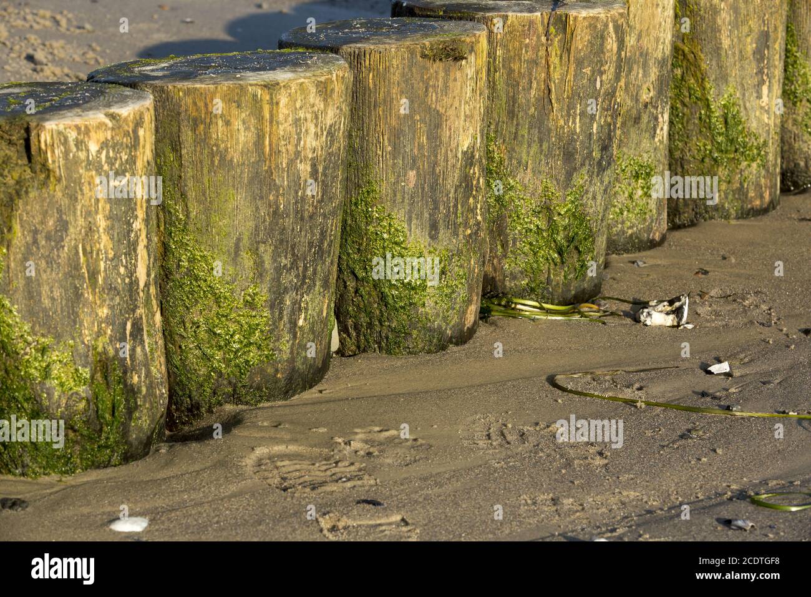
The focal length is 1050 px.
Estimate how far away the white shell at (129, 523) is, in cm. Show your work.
Edges: (109, 525), (148, 525)
True size ≈ 12.0 cm
Apparent size = 148 - 109 = 39 px
Distance from the camera = focal length × true size / apparent size = 1050 × 12.0 / 39 = 323.1 cm
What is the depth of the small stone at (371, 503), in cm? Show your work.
Edges: (356, 500), (384, 504)
True size ≈ 9.3 cm
Apparent size = √((384 - 356)² + (504 - 500)²) = 28 px
Distance from the camera = focal length × true size / apparent size = 1050 × 9.3 / 28 = 348.8 cm
